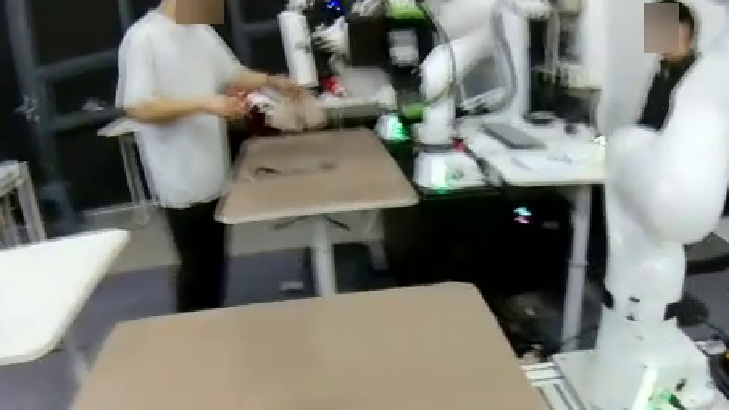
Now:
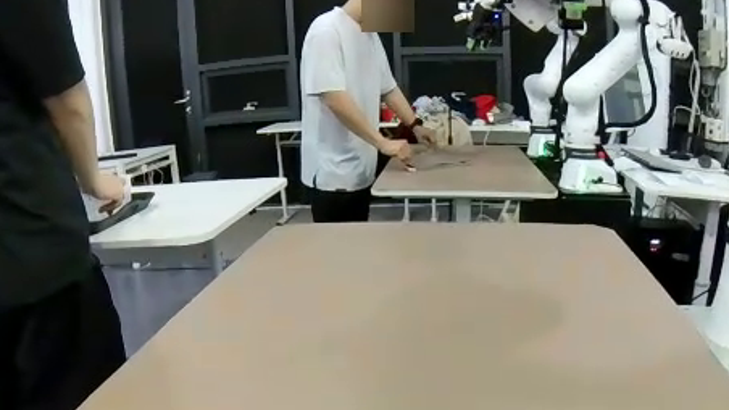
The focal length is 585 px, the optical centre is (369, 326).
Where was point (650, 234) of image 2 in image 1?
[516, 204]
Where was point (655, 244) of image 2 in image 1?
[523, 214]
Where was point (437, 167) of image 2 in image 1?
[288, 174]
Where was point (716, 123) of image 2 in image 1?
[576, 69]
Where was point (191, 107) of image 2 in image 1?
[35, 113]
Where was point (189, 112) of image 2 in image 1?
[34, 118]
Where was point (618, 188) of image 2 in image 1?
[481, 180]
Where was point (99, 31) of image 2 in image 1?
out of view
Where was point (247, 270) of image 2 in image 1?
out of view
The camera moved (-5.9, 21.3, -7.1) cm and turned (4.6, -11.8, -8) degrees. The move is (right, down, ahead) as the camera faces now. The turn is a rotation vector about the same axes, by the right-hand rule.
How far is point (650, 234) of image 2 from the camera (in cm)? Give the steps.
In image 1: (516, 204)
Lens distortion: too large to triangulate
Depth ~ 254.0 cm
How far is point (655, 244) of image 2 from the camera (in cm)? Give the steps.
In image 1: (523, 214)
Lens distortion: too large to triangulate
Depth ~ 253.2 cm
